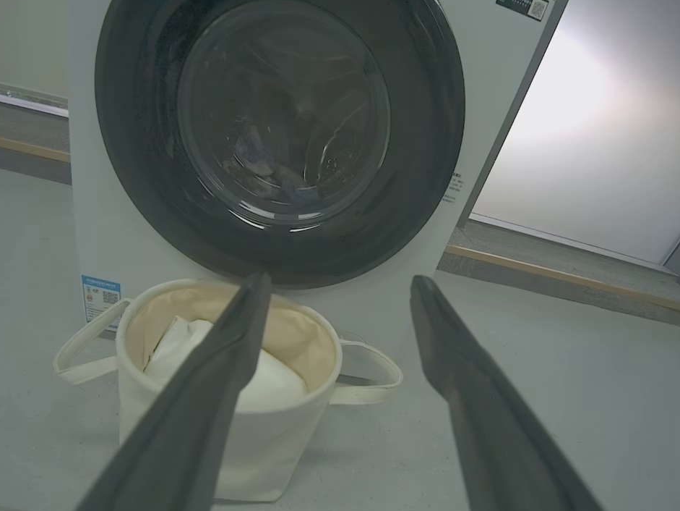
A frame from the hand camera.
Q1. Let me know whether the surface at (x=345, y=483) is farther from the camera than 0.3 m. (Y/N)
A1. Y

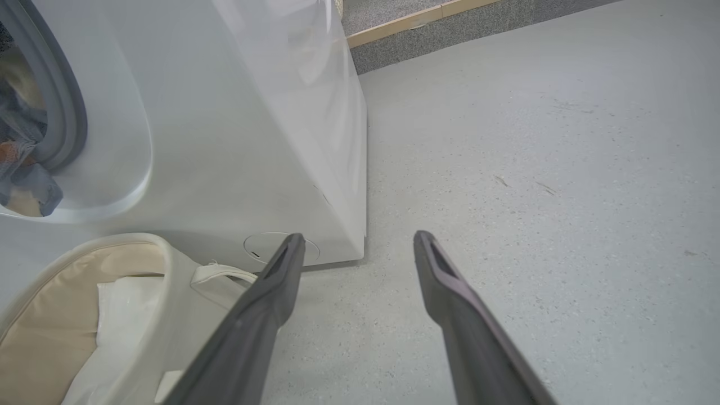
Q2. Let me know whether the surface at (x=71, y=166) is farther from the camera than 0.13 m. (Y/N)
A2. Y

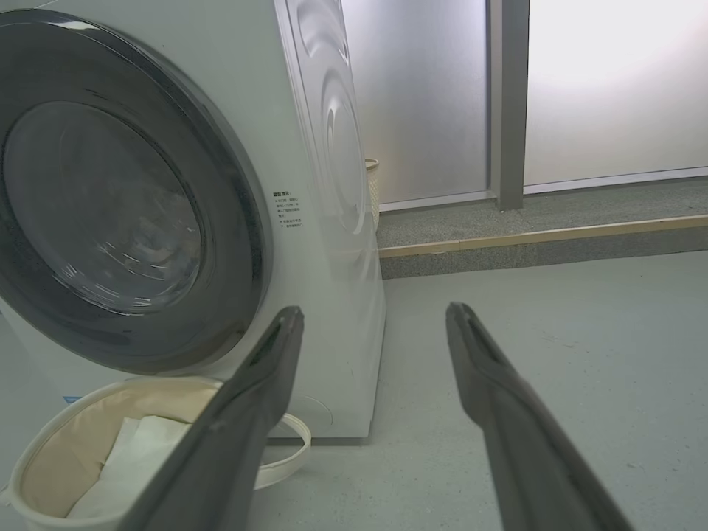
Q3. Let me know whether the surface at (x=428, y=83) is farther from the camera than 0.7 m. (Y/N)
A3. Y

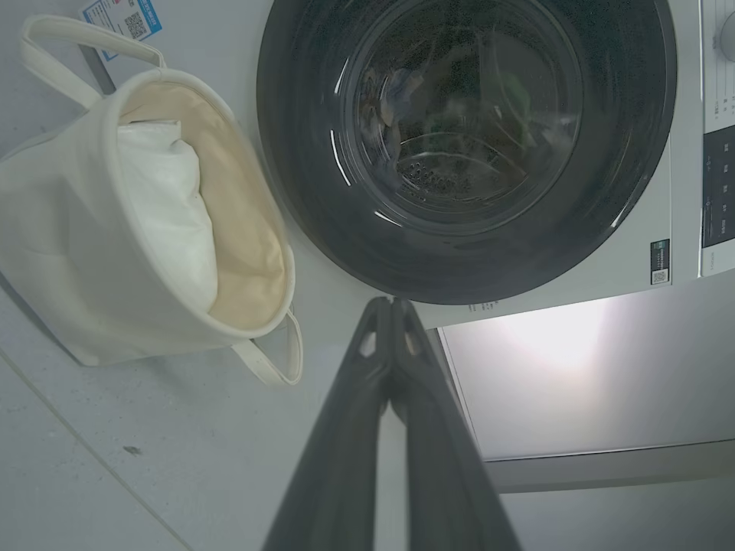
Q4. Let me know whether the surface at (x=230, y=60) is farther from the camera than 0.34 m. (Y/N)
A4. Y

